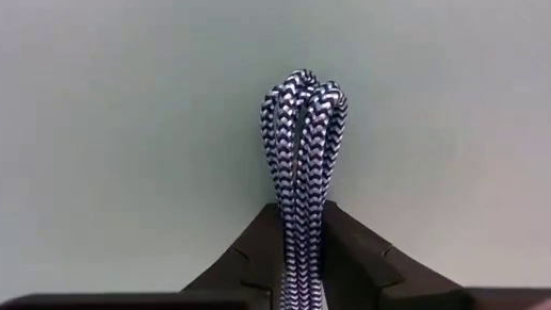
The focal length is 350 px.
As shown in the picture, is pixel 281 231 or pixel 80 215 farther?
pixel 80 215

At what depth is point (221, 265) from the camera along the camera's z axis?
0.217 ft

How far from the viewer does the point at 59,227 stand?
126 mm

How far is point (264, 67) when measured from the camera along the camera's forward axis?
0.339 ft

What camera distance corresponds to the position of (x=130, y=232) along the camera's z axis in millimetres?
126

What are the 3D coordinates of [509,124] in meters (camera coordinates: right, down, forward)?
(0.075, -0.010, 0.110)

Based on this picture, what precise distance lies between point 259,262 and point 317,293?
0.039 m

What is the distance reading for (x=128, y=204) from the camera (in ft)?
0.399

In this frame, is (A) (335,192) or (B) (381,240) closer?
(B) (381,240)

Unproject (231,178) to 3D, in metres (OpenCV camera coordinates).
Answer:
(-0.015, 0.008, 0.118)

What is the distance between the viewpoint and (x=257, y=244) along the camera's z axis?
0.076 metres

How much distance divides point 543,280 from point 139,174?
0.159 meters

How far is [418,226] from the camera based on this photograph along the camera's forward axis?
0.125 metres

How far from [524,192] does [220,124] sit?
0.351 feet

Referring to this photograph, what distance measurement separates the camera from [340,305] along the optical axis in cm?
8.2

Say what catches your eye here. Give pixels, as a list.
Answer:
- braided cable [304,165]

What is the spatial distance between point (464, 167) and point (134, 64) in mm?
111

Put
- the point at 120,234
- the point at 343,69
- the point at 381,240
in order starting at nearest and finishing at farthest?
the point at 381,240
the point at 343,69
the point at 120,234
